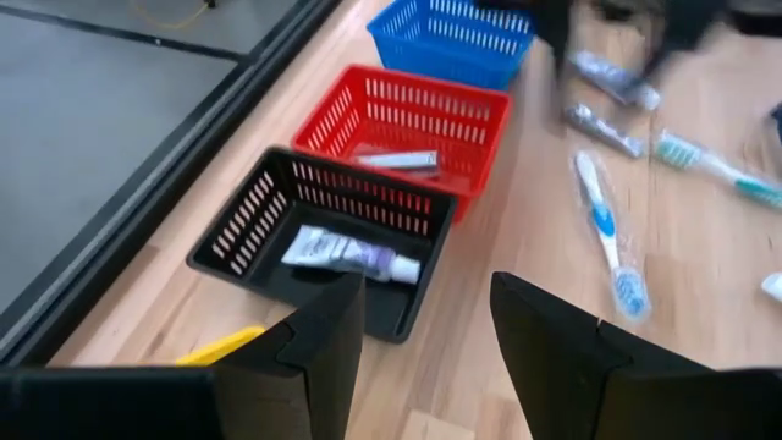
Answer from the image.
| gripper advance to level with the blue basket at (x=453, y=38) | 0.40 metres. |
| gripper advance to level with the red basket at (x=412, y=124) | 0.28 metres. |
| gripper advance to level with the black basket at (x=328, y=235) | 0.19 metres. |
| finger alignment to the blue basket at (x=453, y=38) | 0.06 metres right, 0.10 metres up. |
